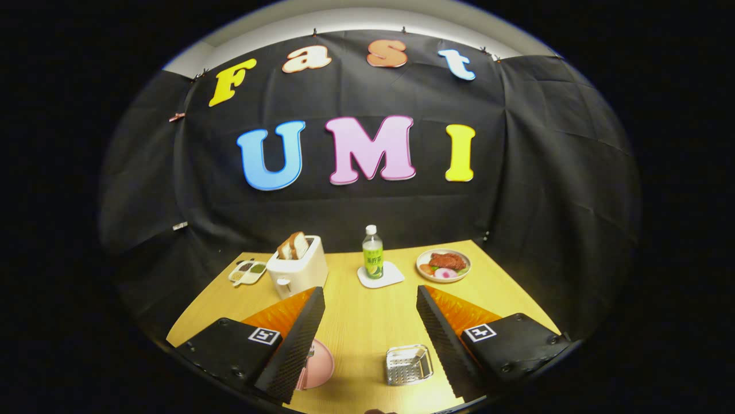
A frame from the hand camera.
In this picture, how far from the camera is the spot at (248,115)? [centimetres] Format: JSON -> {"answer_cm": 58.7}
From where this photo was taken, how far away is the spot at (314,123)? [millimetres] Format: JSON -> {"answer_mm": 640}
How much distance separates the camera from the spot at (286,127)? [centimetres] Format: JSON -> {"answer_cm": 63.0}
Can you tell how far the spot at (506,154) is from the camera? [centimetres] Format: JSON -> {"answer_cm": 74.2}
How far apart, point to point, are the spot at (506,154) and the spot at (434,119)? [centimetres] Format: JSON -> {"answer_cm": 44.6}
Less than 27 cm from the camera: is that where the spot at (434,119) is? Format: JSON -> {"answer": false}
